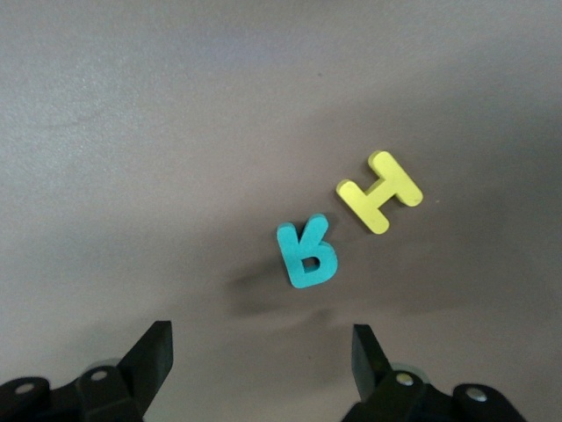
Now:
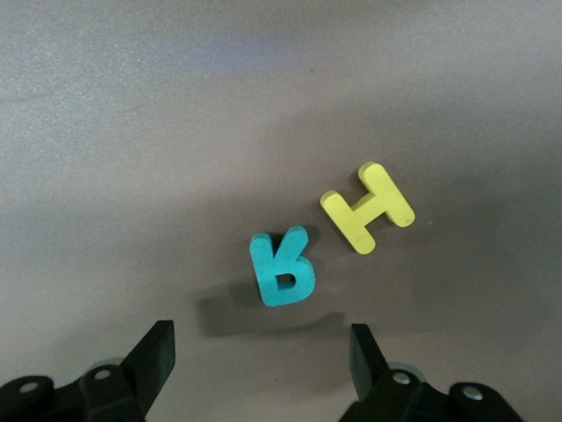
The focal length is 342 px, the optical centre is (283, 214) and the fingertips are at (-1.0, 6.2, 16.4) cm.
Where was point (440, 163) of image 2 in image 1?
[442, 146]
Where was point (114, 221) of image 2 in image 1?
[155, 222]
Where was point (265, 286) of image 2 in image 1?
[293, 269]
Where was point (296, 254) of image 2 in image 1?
[318, 239]
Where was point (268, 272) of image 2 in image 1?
[294, 257]
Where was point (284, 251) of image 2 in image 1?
[307, 237]
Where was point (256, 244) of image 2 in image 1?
[282, 233]
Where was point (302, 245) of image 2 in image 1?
[323, 230]
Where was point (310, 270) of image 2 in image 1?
[332, 252]
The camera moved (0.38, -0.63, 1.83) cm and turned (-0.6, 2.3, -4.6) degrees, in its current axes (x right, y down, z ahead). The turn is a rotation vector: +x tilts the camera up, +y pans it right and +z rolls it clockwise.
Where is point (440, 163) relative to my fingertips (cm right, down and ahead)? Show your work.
Same point in image 1: (442, 146)
Lens distortion: small
Corrected for the turn = (442, 146) rotated by (0.6, -2.3, 4.6) degrees = (431, 156)
Shift in x = 431 - 440 = -9 px, too small to triangulate
Estimated depth ≈ 14.5 cm
Right of the camera = (x - centre x) * depth / focal length = (440 - 283) * 14.5 / 342 = 6.7 cm
Down from the camera = (y - centre y) * depth / focal length = (163 - 214) * 14.5 / 342 = -2.2 cm
Offset = (right, down, depth) - fingertips = (6.7, -2.2, 14.5) - (-1.0, 6.2, 16.4) = (7.7, -8.4, -1.9) cm
Between the fingers? no
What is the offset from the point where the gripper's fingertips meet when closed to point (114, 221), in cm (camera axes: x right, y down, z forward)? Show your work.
Same point in image 1: (155, 222)
Lens distortion: small
Corrected for the turn = (155, 222) rotated by (0.6, -2.3, 4.6) degrees = (139, 208)
Shift in x = 139 - 114 = 25 px
Pixels from centre = 139 - 283 = -144 px
Depth = (focal length * move right - pixels from centre * move ahead) / shift = (342 * 0.38 - (-144) * 1.83) / 25 = (129.96 - (-263.52)) / 25 = 393.48 / 25 = 15.7 cm
Right of the camera = (x - centre x) * depth / focal length = (114 - 283) * 15.7 / 342 = -7.8 cm
Down from the camera = (y - centre y) * depth / focal length = (221 - 214) * 15.7 / 342 = 0.3 cm
Offset = (right, down, depth) - fingertips = (-7.8, 0.3, 15.7) - (-1.0, 6.2, 16.4) = (-6.8, -5.9, -0.7) cm
Between the fingers? no
